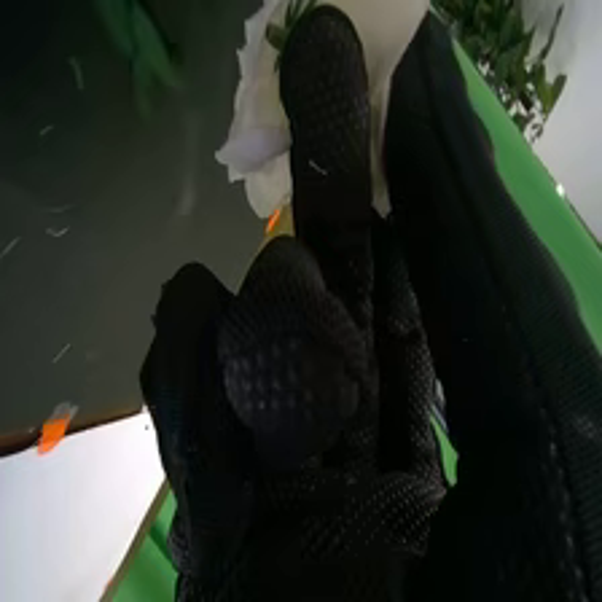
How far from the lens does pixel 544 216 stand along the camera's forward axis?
1143mm

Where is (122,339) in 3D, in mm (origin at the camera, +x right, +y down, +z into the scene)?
(-96, 12, 159)

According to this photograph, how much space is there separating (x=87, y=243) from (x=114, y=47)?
0.047 m

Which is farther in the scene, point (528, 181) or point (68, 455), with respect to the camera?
point (528, 181)

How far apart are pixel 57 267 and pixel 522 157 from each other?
1.433m

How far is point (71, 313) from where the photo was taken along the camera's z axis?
0.405 feet

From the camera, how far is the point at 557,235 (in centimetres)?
114.0

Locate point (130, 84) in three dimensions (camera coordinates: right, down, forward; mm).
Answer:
(-58, -40, 101)

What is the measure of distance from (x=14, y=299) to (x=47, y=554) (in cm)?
14.5

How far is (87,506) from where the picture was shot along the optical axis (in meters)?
0.209

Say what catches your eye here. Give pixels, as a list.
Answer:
- white flower (256,135)

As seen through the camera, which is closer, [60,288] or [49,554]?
[60,288]

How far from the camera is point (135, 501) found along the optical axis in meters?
0.291

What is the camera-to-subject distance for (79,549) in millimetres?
229

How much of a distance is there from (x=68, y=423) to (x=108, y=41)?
0.118 meters

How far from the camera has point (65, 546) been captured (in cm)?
21.0

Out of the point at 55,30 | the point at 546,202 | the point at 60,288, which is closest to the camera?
the point at 55,30

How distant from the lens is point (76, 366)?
5.49 inches
